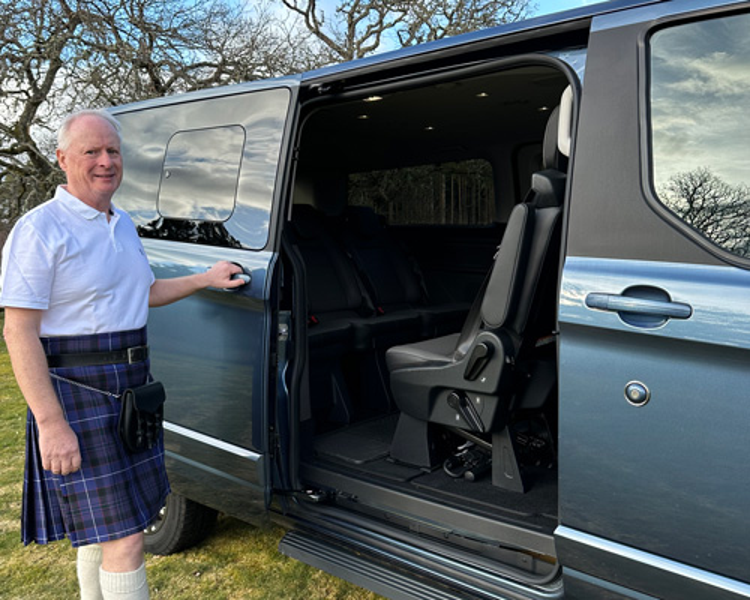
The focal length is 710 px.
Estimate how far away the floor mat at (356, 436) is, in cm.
321.9
